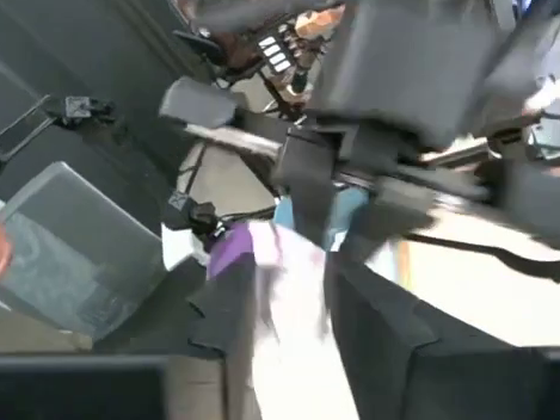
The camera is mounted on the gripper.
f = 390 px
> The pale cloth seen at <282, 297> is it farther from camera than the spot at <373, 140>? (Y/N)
N.
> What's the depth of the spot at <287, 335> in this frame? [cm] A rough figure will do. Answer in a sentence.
From the lens, the spot at <287, 335> is about 12 centimetres away.
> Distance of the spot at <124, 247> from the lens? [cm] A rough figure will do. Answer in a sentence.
In camera coordinates, the spot at <124, 247> has a depth of 132 centimetres.
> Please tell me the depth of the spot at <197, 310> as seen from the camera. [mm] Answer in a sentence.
The depth of the spot at <197, 310> is 71 millimetres.
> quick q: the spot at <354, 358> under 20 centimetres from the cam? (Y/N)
Y.
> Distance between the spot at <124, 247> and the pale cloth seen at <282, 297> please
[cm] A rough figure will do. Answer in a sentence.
The distance separating the spot at <124, 247> and the pale cloth seen at <282, 297> is roughly 132 centimetres.
